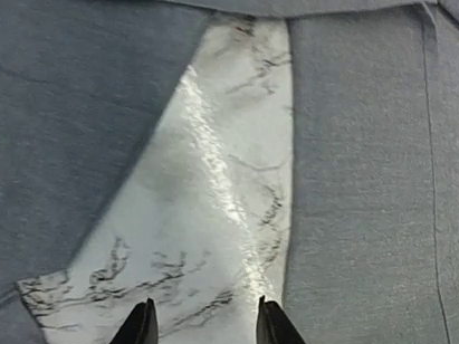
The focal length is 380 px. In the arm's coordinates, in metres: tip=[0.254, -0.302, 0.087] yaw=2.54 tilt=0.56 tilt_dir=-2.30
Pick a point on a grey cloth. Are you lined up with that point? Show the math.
Grey cloth: at (29, 79)
Spot straight below the gripper: (195, 257)
Offset right in the image ≈ -0.084 m
Offset up in the image ≈ 0.088 m
Image right, in the arm's axes = (cos(yaw), sin(yaw)) = (cos(2.54), sin(2.54)) = (-0.824, 0.566)
Image up, in the arm's axes = (-sin(yaw), cos(yaw)) = (-0.566, -0.824)
Move = offset right · image right + offset up · image up = -0.084 · (-0.824, 0.566) + 0.088 · (-0.566, -0.824) = (0.019, -0.120) m
Goal = tip + move = (0.254, -0.302) + (0.019, -0.120) = (0.273, -0.422) m
Length of the move = √(0.019² + (-0.120)²) = 0.121 m
Lined up (within 0.02 m)? 0.121 ≥ 0.02, so no
